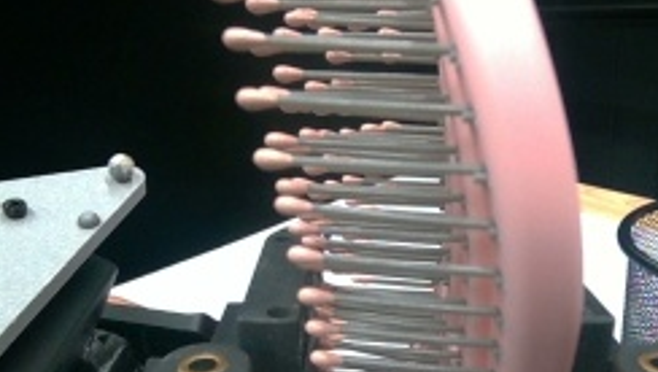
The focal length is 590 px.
Between the point at (x=165, y=163) and the point at (x=500, y=79), the greater distance from the camera belongs to the point at (x=165, y=163).
Between the point at (x=651, y=136) and the point at (x=244, y=284), the greater distance from the camera belongs to the point at (x=651, y=136).
Between the point at (x=33, y=128) and the point at (x=543, y=214), the greater distance from the camera belongs to the point at (x=33, y=128).
